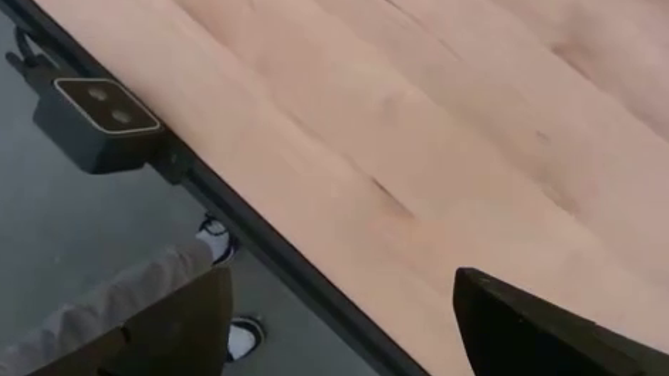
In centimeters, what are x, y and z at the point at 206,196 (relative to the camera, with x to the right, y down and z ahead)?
(-7.3, 0.5, 25.9)

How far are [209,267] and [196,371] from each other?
1.07 metres

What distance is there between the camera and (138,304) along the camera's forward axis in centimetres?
87.1

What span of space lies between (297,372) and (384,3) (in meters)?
1.15

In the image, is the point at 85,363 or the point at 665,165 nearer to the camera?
the point at 85,363

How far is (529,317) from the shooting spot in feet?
0.26

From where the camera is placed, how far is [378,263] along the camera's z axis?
9.38 inches

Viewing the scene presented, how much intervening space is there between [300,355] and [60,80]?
1.10 metres

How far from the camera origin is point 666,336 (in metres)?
0.21

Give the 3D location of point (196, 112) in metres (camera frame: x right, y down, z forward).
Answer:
(-0.078, -0.042, 0.255)

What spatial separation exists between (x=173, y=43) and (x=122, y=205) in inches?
44.72

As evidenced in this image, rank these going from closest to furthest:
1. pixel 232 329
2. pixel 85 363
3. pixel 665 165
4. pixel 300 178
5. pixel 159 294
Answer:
pixel 85 363 → pixel 665 165 → pixel 300 178 → pixel 159 294 → pixel 232 329

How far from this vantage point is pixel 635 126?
0.658 ft

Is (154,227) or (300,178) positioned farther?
(154,227)

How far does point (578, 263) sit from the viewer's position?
21.3 cm

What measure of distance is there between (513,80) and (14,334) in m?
1.80

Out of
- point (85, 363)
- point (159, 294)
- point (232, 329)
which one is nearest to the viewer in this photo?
point (85, 363)

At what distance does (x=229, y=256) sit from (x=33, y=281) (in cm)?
75.9

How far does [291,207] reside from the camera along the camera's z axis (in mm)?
247

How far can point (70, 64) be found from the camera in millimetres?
272

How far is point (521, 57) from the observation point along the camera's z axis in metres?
0.21

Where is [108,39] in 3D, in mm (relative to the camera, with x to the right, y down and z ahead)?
(-133, -88, 264)
